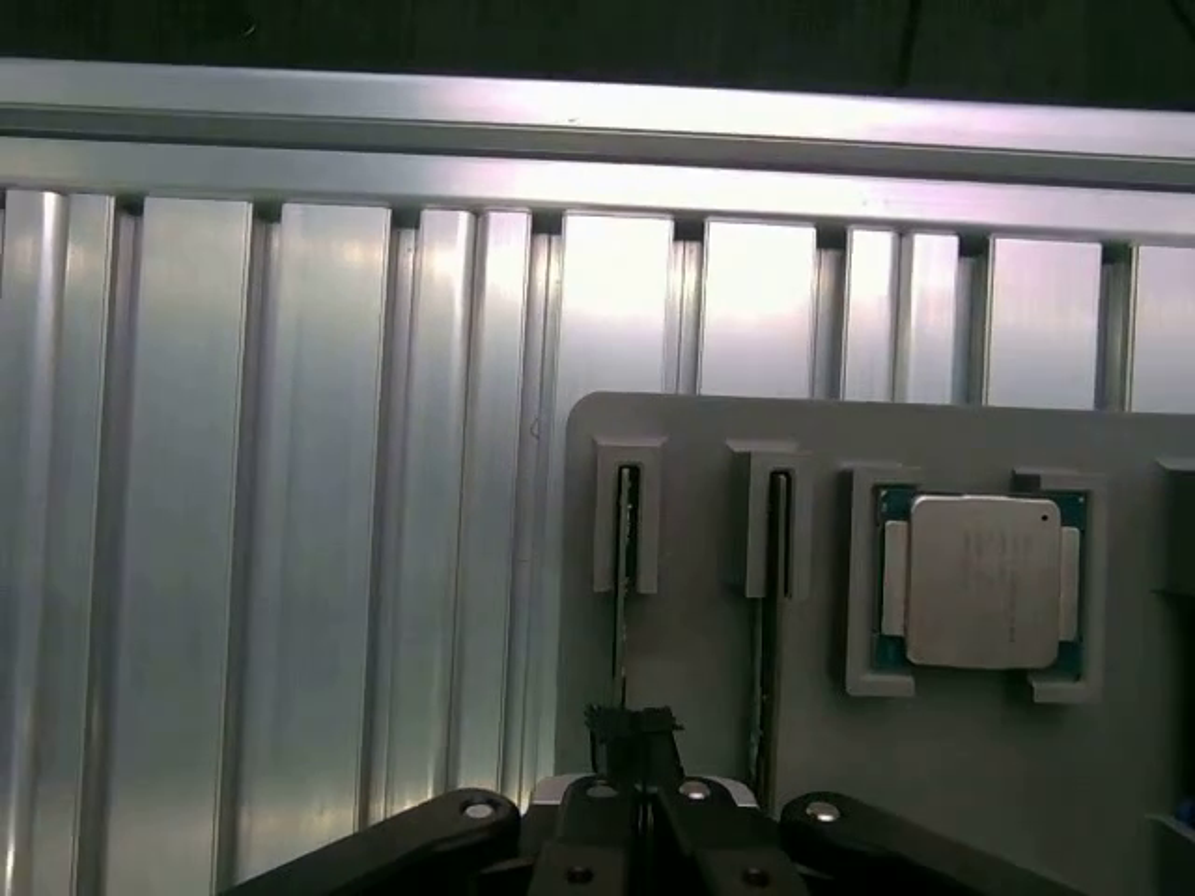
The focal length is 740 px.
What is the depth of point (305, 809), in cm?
20.4
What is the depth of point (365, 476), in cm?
20.5
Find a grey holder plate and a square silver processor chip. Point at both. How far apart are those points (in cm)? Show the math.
Grey holder plate: pixel (1039, 770), depth ≈ 19.4 cm
Square silver processor chip: pixel (984, 555), depth ≈ 18.1 cm
Gap in the image plane ≈ 6.3 cm
Depth gap = 19.4 − 18.1 = 1.3 cm
Straight-line distance = √(gap in the image plane² + depth gap²) = √(6.3² + 1.3²) = 6.4 cm
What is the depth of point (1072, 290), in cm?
20.3
